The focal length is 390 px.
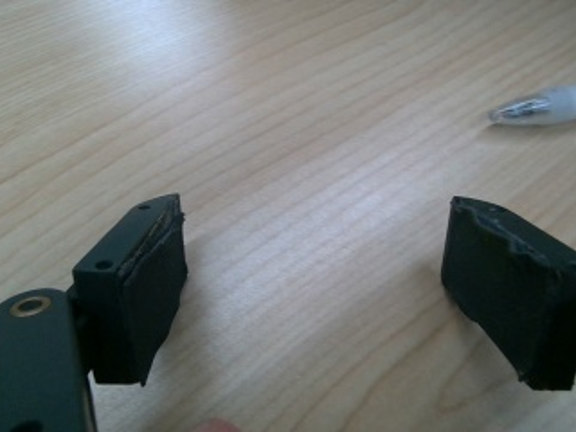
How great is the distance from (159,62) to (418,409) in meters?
0.136

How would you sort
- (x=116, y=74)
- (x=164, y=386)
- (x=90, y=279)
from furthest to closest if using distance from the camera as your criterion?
(x=116, y=74) > (x=164, y=386) > (x=90, y=279)

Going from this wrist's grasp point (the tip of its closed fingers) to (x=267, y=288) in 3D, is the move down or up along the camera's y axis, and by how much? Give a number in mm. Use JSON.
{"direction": "down", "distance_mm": 17}

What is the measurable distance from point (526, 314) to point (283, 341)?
0.174 feet

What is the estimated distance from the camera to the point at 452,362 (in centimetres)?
9.6

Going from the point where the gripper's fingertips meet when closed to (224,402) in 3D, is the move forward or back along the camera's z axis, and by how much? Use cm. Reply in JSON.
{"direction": "back", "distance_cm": 2.2}

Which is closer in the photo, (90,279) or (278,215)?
(90,279)

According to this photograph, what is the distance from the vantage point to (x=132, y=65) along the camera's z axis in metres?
0.139

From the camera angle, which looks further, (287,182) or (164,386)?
(287,182)

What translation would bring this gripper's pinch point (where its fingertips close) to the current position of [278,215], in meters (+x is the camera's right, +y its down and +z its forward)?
(-0.009, -0.002, 0.001)

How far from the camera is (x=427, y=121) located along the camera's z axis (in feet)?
0.430

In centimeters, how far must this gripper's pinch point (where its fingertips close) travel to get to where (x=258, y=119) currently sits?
4.1

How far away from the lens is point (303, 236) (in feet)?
0.362

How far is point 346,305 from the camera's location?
10.2 centimetres

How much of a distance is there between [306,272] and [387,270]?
22 millimetres

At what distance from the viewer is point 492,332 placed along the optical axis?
0.077m

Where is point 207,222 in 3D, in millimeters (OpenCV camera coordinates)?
(-23, 2, 111)

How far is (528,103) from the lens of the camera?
12.5 cm

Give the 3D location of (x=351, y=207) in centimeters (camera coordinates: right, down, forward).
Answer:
(1.9, -0.2, 11.5)

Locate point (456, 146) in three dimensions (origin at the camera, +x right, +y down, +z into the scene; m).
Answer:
(0.054, -0.022, 0.127)

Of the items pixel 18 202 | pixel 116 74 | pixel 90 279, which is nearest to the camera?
pixel 90 279

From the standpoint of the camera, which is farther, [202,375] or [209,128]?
[209,128]

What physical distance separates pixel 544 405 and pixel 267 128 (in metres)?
0.104

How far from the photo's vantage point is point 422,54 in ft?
0.478

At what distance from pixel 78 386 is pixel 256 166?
3.31 inches

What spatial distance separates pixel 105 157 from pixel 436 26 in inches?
5.20

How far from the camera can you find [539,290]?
0.065 metres
